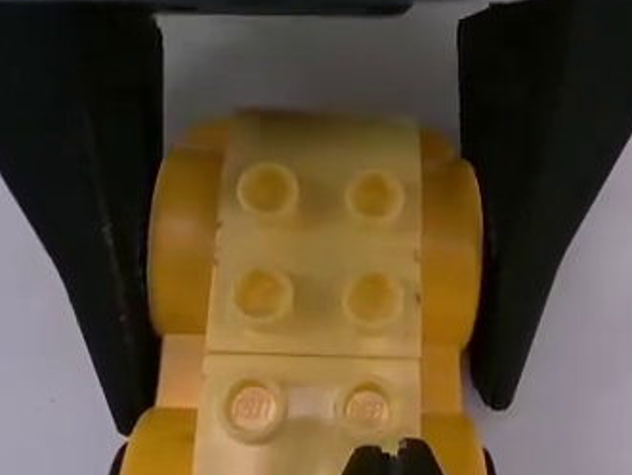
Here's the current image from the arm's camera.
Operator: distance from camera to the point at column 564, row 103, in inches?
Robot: 3.9 in.
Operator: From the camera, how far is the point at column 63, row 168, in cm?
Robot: 10.1 cm.
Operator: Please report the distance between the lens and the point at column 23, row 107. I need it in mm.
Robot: 96 mm.
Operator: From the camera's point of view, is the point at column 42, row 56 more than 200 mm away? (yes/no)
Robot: No.
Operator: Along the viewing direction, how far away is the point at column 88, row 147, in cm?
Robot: 10.0 cm.
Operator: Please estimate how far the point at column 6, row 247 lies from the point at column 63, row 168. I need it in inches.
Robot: 2.4 in.
